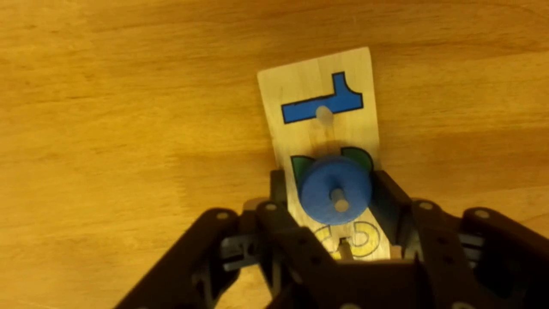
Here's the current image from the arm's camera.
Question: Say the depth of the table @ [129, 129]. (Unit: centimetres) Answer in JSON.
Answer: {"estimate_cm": 16.6}

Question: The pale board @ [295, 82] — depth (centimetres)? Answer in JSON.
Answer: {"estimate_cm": 15.5}

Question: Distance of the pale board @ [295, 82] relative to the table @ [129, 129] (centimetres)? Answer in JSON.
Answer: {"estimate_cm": 9.1}

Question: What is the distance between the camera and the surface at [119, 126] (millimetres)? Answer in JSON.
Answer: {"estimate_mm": 165}

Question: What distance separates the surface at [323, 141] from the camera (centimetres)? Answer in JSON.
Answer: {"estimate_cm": 16.4}

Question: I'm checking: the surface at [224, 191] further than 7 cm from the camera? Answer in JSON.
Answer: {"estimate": true}

